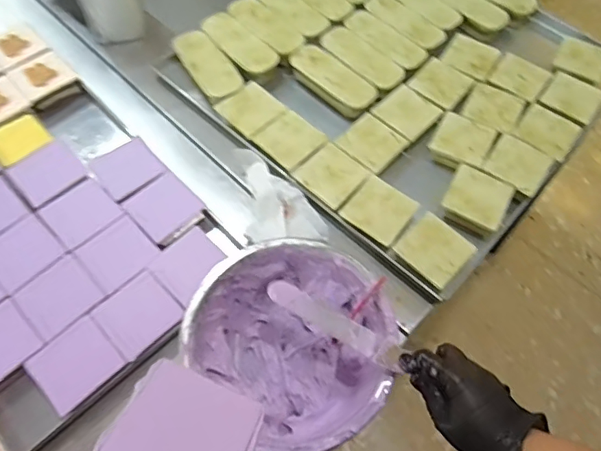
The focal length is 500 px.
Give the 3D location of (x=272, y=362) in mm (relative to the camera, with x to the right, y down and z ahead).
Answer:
(-32, 164, 618)

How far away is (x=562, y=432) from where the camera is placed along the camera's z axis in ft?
4.056

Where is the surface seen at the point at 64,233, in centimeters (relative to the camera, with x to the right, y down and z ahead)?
(-30.7, 1.0, 67.7)

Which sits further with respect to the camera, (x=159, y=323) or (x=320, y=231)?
(x=320, y=231)

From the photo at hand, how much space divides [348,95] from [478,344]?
839mm

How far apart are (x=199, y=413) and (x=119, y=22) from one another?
0.710 meters

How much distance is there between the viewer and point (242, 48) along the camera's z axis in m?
0.827

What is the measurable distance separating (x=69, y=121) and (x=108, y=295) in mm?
312

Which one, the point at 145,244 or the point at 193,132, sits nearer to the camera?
the point at 145,244

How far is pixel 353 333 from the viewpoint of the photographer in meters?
0.534

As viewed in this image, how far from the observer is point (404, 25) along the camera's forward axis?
2.768 ft

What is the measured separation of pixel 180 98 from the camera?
0.813 meters

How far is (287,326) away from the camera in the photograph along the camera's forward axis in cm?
63.9

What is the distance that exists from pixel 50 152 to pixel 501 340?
113.6 centimetres

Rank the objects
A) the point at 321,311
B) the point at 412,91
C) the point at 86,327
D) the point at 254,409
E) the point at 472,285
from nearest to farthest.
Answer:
1. the point at 254,409
2. the point at 321,311
3. the point at 86,327
4. the point at 412,91
5. the point at 472,285

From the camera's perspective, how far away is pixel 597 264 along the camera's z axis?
4.624ft

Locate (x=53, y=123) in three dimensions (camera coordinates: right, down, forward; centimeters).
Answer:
(-37.5, -15.7, 78.0)

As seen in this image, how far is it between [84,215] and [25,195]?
0.092 m

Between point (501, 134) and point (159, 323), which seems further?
point (501, 134)

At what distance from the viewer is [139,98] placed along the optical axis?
32.61 inches

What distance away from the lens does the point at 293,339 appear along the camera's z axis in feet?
2.068

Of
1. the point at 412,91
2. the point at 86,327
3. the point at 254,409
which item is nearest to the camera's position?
the point at 254,409

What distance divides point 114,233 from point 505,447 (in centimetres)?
52.0
